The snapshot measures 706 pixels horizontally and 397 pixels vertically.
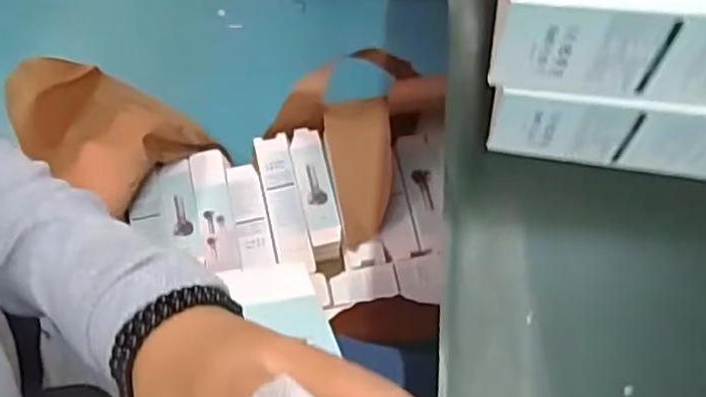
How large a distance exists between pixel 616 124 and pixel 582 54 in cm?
5.6

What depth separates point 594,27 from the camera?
0.929 feet

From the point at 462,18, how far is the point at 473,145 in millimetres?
89

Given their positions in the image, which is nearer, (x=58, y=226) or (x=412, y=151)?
(x=58, y=226)

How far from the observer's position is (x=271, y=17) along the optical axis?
1.984 m

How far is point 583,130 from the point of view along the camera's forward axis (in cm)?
34.8

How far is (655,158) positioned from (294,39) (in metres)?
1.736

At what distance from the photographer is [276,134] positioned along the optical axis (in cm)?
116.5

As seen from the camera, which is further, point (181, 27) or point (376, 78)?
point (181, 27)

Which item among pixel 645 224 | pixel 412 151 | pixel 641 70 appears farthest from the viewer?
pixel 412 151

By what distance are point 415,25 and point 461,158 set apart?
1.087 meters

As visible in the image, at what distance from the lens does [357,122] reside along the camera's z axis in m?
1.117

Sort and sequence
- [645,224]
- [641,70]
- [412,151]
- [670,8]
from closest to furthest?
1. [670,8]
2. [641,70]
3. [645,224]
4. [412,151]

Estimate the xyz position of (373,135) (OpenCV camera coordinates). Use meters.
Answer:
(0.033, -0.103, 1.114)

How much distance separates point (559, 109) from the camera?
33.6 centimetres

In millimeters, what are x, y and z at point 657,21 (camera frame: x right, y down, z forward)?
(123, -70, 275)

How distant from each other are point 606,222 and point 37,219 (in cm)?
30.6

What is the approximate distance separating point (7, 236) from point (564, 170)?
0.295 metres

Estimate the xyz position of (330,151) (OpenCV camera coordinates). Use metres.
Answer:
(-0.040, -0.078, 1.128)

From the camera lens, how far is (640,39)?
0.286 metres

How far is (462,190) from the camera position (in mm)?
390

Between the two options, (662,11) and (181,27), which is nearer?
(662,11)

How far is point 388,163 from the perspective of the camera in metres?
1.109
